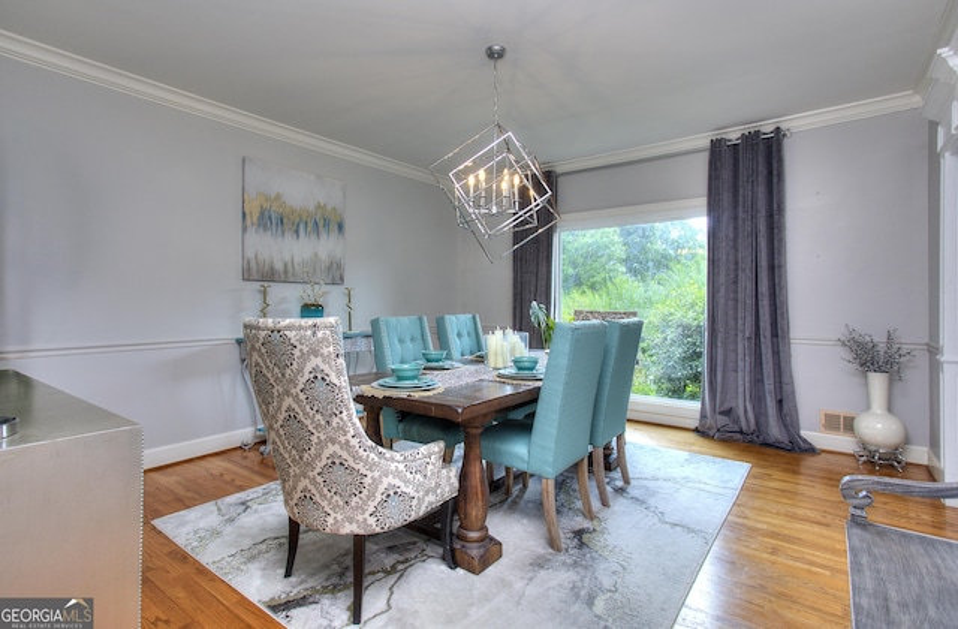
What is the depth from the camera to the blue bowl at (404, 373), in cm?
226.8
